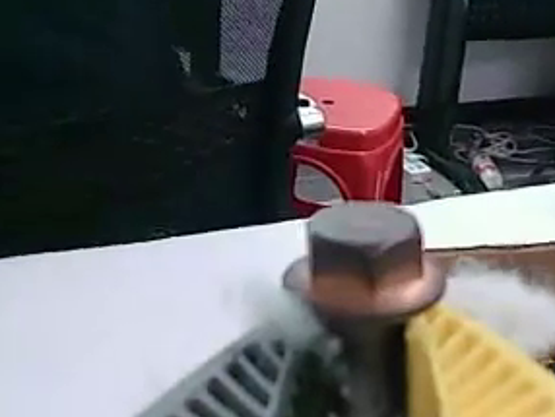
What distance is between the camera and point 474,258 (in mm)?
439

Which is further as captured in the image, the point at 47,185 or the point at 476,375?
the point at 47,185

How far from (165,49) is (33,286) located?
388 mm

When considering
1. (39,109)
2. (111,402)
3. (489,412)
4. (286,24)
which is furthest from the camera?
(286,24)

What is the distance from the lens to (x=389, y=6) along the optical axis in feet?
7.49

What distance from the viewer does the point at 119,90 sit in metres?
0.81

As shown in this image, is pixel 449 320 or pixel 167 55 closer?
pixel 449 320

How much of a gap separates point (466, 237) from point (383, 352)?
0.44 metres

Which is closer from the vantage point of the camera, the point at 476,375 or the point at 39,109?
the point at 476,375

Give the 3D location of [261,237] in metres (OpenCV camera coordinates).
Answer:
(-0.010, 0.017, 0.537)

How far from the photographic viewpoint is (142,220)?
89.1cm

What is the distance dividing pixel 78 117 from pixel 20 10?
0.11 m

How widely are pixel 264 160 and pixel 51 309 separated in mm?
523

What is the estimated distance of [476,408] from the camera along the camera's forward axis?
99 millimetres

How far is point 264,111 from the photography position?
3.141 ft

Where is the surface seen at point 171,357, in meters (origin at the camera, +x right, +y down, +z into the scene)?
(-0.049, 0.070, 0.431)

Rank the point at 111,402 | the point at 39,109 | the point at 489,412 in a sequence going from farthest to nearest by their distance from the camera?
the point at 39,109 → the point at 111,402 → the point at 489,412

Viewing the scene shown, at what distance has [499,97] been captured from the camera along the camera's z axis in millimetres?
2437

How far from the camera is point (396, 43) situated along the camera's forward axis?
2331 millimetres

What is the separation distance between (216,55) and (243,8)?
2.21 inches

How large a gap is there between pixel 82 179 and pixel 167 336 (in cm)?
42.2

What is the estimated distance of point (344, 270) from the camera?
0.380 feet

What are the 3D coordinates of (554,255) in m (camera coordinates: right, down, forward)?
(0.147, 0.026, 0.456)
